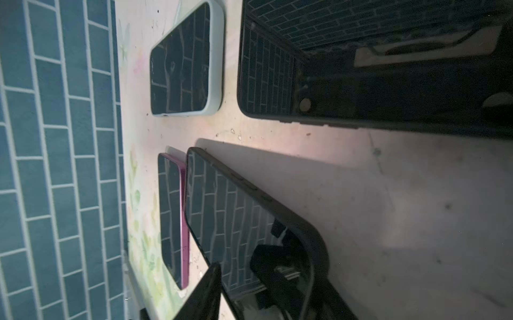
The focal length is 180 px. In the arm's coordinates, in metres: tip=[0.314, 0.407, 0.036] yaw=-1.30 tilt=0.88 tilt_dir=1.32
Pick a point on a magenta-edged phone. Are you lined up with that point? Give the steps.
Magenta-edged phone: at (173, 228)
Where the gripper would land, going straight down: (259, 270)
Gap right in the picture: about -0.150 m
Gap up in the picture: about -0.023 m (as if seen from straight overhead; perspective puts the point's pixel above the landing spot)
Picture right, in the arm's axes = (cos(yaw), sin(yaw)) = (cos(-1.30), sin(-1.30)) = (0.267, -0.964)
Picture up, in the arm's axes = (-sin(yaw), cos(yaw)) = (0.964, 0.267)
Move = gap right * picture right + gap up * picture up = -0.150 * (0.267, -0.964) + (-0.023) * (0.964, 0.267) = (-0.062, 0.138) m
Goal = tip + move = (0.314, 0.407) + (-0.062, 0.138) = (0.252, 0.545) m
Length of the move = sqrt((-0.062)^2 + 0.138^2) = 0.151 m
Lined up (within 0.02 m)? 0.151 >= 0.02, so no
